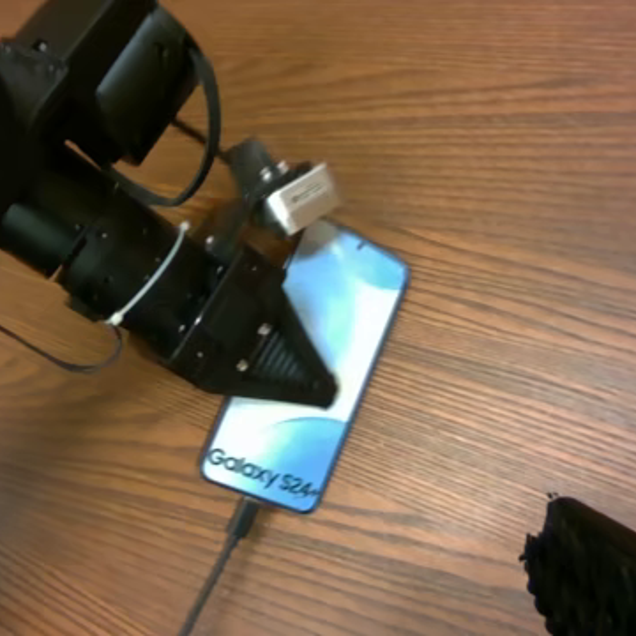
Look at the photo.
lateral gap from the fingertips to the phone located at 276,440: Right: 0.005 m
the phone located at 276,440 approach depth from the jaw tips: 0.199 m
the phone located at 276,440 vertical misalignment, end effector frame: Down: 0.131 m
